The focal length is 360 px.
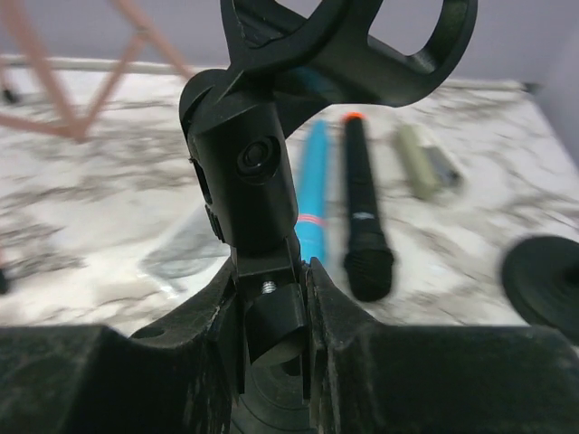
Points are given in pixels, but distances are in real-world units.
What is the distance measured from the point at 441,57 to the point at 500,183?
0.384 m

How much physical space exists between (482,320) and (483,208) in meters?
0.138

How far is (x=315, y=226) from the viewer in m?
0.322

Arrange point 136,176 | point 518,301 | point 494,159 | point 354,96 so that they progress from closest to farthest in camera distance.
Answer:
point 354,96
point 518,301
point 136,176
point 494,159

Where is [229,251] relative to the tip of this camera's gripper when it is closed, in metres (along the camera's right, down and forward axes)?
(-0.055, 0.012, 0.197)

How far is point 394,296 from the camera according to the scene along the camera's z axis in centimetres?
32.8

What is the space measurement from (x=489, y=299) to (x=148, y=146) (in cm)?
41.1

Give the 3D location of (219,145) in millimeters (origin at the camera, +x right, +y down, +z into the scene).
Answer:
(-19, -20, 94)

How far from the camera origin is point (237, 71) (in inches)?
3.82

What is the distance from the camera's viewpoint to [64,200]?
1.238ft

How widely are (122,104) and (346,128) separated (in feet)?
1.004

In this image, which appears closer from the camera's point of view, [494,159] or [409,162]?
[409,162]

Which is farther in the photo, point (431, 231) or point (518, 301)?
point (431, 231)

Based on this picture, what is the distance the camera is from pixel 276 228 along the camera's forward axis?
0.113 m

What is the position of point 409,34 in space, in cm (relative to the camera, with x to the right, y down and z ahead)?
(17.1, -27.1, 51.4)

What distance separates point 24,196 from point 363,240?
36.0 centimetres

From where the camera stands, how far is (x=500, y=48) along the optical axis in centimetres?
52.5

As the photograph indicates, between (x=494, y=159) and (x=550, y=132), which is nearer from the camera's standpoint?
(x=494, y=159)

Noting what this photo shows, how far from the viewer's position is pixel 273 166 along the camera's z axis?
10.4cm

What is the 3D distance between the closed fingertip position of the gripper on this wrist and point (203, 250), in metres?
0.212

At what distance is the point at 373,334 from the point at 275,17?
96 millimetres

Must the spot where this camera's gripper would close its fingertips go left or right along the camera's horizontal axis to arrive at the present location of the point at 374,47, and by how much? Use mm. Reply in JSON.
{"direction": "right", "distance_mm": 26}

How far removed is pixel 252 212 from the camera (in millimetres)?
108

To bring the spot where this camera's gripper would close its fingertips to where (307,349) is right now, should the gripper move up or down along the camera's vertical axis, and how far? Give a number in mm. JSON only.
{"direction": "down", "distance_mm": 19}

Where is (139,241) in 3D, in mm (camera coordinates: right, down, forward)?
(-151, 22, 350)

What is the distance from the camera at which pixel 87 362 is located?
0.034m

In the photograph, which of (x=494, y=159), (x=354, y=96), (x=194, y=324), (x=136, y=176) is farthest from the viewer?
(x=494, y=159)
